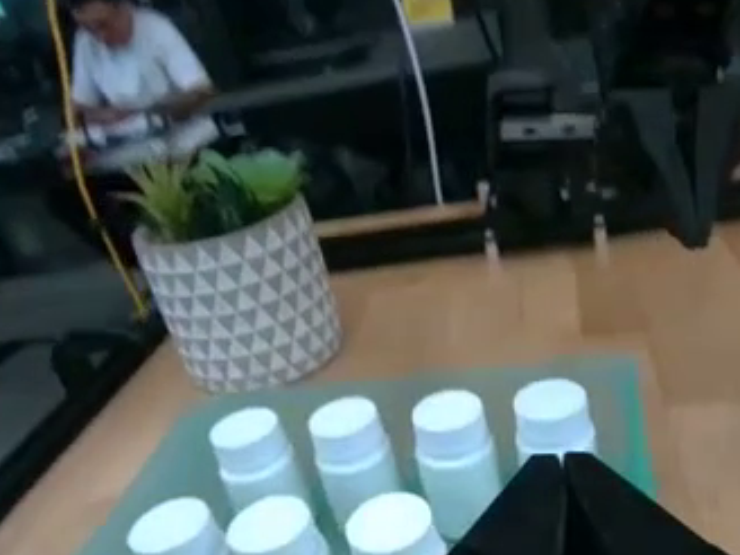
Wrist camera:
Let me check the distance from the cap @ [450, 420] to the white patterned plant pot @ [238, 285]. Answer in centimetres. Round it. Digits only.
24

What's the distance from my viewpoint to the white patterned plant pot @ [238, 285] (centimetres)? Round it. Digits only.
51

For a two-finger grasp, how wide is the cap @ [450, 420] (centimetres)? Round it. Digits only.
4

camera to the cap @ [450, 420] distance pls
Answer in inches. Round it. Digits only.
14

